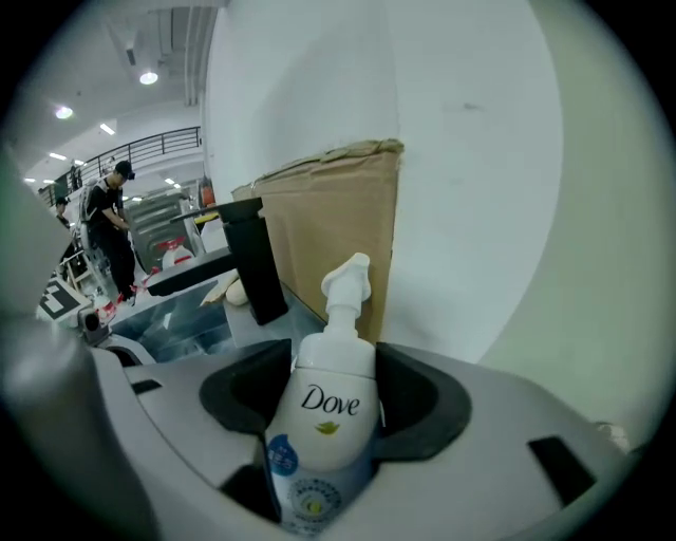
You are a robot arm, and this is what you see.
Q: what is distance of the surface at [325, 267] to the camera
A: Somewhere near 17.1 centimetres.
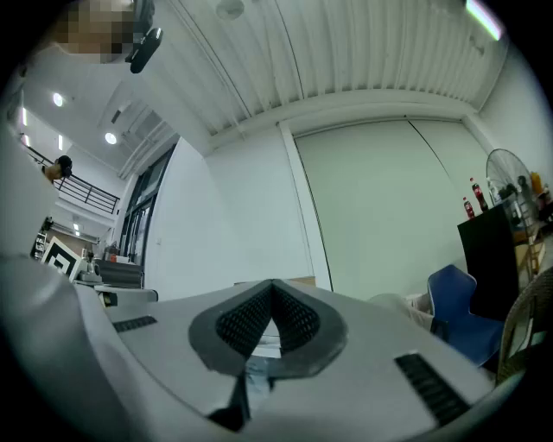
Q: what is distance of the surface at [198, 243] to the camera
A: Somewhere near 120.5 centimetres.
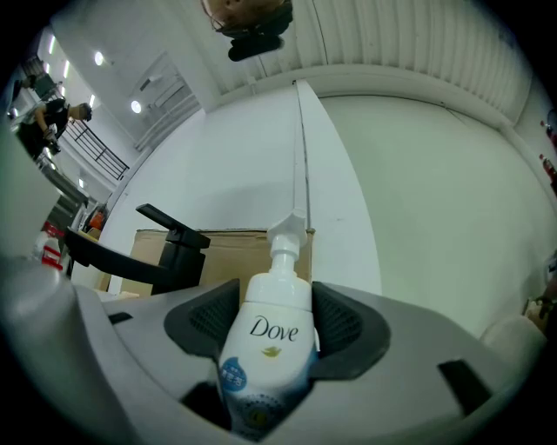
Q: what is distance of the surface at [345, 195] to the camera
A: Somewhere near 20.0 centimetres.
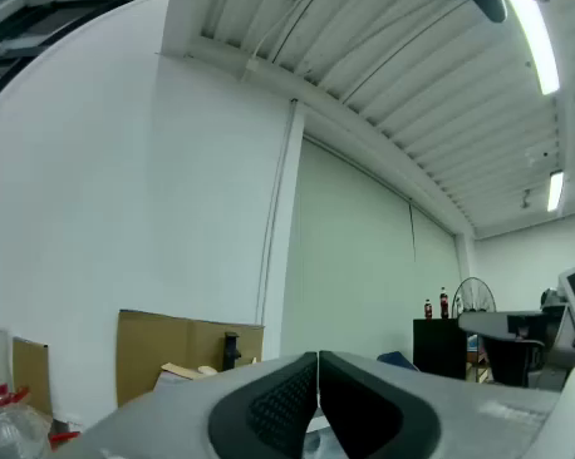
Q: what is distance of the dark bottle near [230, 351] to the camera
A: Somewhere near 61.2 centimetres.
